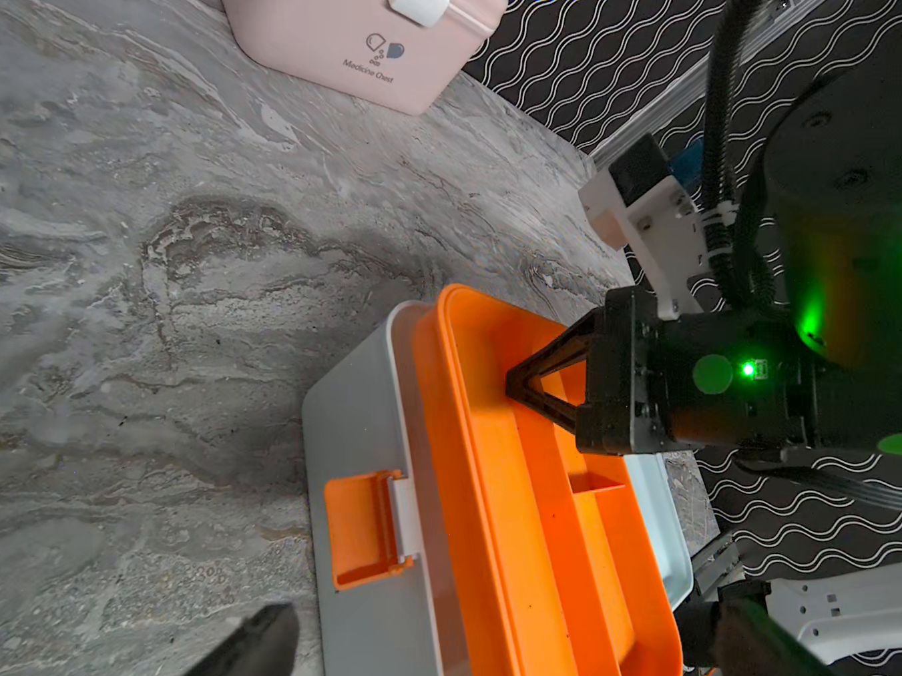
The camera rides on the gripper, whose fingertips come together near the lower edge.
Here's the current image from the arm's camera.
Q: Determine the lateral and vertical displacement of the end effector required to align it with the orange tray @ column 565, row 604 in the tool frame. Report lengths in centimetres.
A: right: 2.8 centimeters / down: 12.1 centimeters
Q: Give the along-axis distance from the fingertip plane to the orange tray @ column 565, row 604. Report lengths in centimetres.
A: 10.0 centimeters
